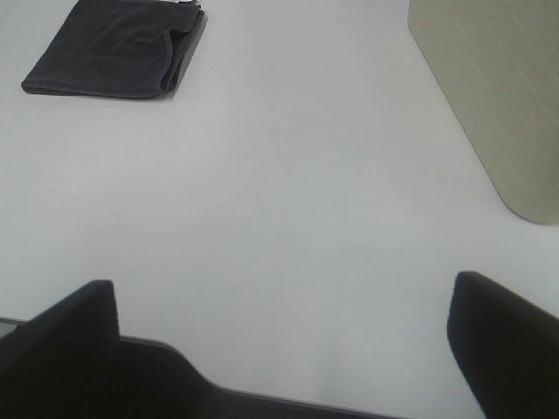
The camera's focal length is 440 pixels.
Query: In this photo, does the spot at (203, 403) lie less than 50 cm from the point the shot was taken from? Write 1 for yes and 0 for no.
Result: 1
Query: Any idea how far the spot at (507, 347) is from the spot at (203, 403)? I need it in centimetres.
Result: The real-world distance between the spot at (507, 347) and the spot at (203, 403) is approximately 25.3 cm.
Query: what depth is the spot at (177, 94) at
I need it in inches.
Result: The spot at (177, 94) lies at roughly 18.9 in from the camera.
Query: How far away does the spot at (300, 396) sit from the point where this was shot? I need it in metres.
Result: The spot at (300, 396) lies at roughly 0.303 m from the camera.
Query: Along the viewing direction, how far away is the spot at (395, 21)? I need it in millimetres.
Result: Looking through the camera, the spot at (395, 21) is about 547 mm away.
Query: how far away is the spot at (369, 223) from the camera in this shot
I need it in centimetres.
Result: Looking through the camera, the spot at (369, 223) is about 38.1 cm away.
